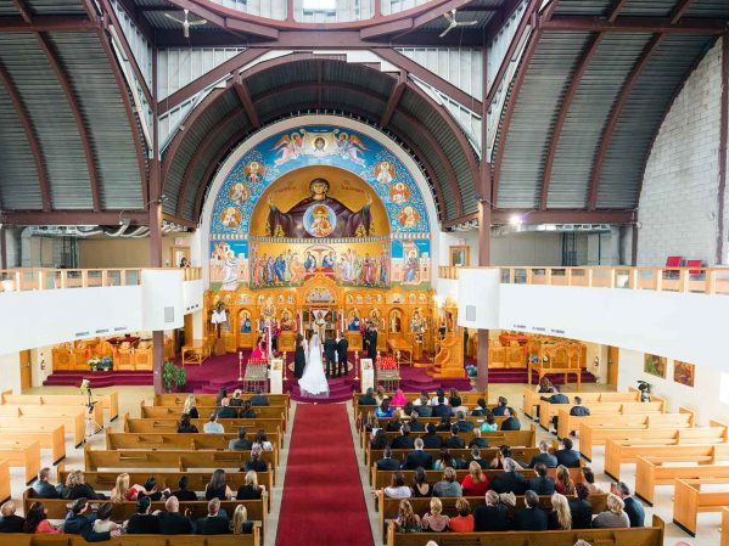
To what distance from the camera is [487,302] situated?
17424mm

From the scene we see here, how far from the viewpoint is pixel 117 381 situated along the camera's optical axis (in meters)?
19.6

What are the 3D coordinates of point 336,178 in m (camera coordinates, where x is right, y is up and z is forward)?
(-1.59, 5.11, 25.93)

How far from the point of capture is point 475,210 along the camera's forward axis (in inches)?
790

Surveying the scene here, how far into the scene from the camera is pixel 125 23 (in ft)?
48.7

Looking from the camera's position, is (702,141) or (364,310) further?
(364,310)

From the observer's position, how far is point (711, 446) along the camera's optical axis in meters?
11.5

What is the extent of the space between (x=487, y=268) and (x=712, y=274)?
280 inches

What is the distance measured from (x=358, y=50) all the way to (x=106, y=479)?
1612cm

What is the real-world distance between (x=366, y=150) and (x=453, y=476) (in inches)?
723

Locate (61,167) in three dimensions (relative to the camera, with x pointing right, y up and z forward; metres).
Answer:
(-11.23, 3.92, 16.83)

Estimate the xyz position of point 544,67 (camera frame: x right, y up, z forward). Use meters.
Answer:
(5.70, 6.60, 16.16)

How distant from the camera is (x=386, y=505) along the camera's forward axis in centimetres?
870

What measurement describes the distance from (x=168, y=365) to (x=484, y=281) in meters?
12.0

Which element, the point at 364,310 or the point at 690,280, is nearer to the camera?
the point at 690,280

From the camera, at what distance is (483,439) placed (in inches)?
429

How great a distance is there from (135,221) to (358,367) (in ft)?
35.2

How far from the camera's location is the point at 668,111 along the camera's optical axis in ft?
58.4

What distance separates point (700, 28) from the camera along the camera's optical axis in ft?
49.6

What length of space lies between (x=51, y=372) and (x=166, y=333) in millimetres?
5287

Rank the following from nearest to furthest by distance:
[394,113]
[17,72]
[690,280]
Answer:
1. [690,280]
2. [17,72]
3. [394,113]

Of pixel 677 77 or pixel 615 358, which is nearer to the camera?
pixel 677 77

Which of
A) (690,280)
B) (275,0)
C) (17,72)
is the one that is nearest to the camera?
(690,280)
